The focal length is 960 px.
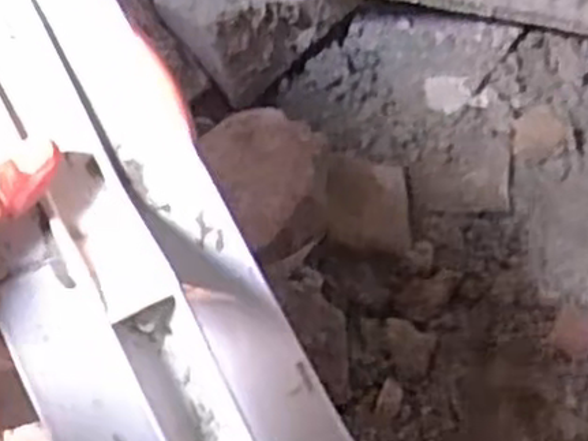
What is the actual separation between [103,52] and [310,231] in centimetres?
38.7

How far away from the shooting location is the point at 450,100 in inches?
33.53

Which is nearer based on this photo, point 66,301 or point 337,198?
point 66,301

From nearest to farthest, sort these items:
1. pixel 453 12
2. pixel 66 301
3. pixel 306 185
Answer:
pixel 66 301 < pixel 306 185 < pixel 453 12

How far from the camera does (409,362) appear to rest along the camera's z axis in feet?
2.367

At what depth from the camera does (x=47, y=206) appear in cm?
36.0

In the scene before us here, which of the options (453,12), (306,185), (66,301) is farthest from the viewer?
(453,12)

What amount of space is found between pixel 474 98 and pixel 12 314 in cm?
56.9

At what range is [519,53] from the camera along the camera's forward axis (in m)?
0.864

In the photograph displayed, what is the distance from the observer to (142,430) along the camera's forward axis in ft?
1.241

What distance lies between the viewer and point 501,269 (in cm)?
77.9

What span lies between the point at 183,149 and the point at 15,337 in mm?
102

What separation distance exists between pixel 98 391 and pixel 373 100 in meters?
0.520

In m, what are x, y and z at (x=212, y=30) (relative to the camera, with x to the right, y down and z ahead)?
(-0.066, -0.151, 0.768)

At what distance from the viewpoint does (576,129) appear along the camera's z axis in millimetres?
860

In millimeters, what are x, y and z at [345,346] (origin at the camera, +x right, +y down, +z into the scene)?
(36, 91, 715)

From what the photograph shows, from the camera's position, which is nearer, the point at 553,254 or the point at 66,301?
the point at 66,301

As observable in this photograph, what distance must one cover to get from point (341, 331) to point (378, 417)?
0.068 metres

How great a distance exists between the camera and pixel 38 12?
1.171 ft

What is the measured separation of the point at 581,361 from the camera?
29.59 inches

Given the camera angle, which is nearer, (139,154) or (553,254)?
(139,154)

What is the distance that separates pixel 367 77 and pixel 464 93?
8.1cm

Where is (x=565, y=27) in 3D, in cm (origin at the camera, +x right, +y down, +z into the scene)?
(21.8, -15.8, 84.7)
